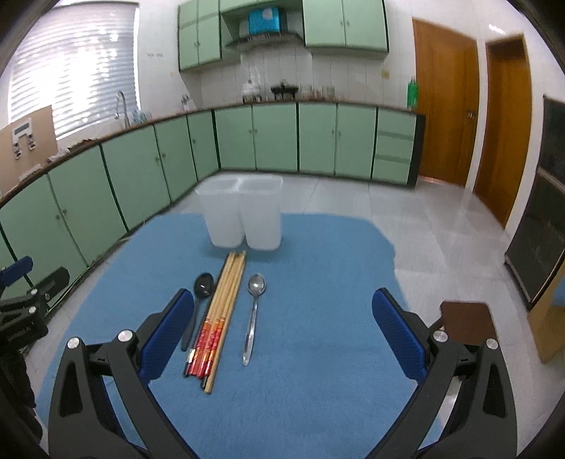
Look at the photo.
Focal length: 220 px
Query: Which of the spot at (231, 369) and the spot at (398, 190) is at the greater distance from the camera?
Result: the spot at (398, 190)
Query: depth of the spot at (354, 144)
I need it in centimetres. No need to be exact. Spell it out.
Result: one hundred eighty-two centimetres
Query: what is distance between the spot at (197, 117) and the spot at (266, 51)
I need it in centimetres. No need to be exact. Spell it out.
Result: one hundred twenty centimetres
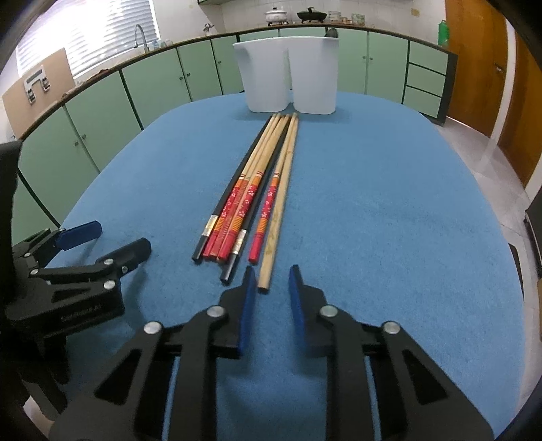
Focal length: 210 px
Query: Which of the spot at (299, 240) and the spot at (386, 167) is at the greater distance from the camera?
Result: the spot at (386, 167)
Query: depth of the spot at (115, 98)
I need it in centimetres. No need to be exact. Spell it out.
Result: eighty-five centimetres
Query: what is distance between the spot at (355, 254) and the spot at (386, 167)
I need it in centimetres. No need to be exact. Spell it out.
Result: eleven centimetres
